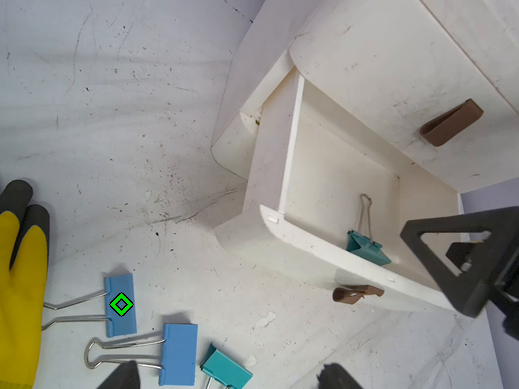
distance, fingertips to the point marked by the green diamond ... 18 cm
